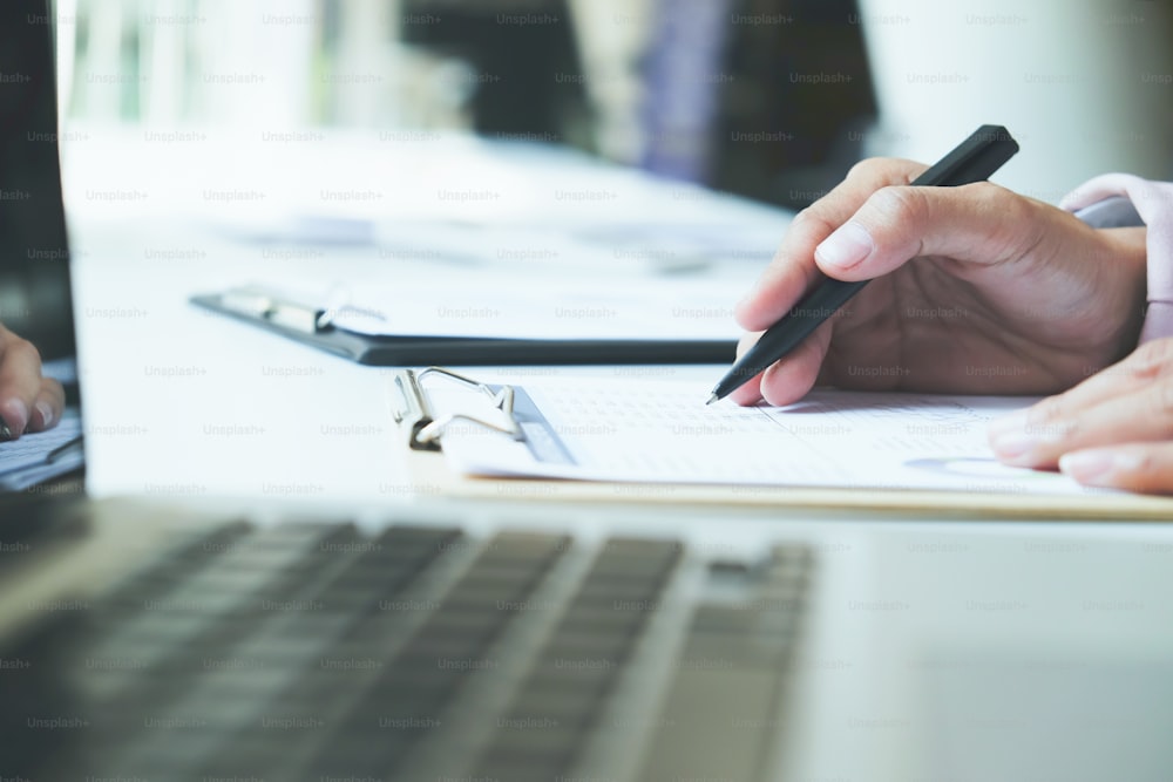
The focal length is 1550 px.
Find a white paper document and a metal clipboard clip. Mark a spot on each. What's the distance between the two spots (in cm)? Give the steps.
White paper document: at (737, 439), depth: about 50.9 cm
Metal clipboard clip: at (439, 423), depth: about 48.1 cm
Difference across the image: about 9.6 cm
Depth difference = 50.9 - 48.1 = 2.8 cm
Straight-line distance = sqrt(difference across the image^2 + depth difference^2) = sqrt(9.6^2 + 2.8^2) = 10.0 cm
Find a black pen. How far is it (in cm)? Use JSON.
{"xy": [838, 292], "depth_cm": 56.3}
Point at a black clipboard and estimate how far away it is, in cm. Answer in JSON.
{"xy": [448, 347], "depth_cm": 63.9}
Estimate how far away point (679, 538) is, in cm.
45.6
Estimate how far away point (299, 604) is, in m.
0.420
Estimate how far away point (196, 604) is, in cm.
41.9
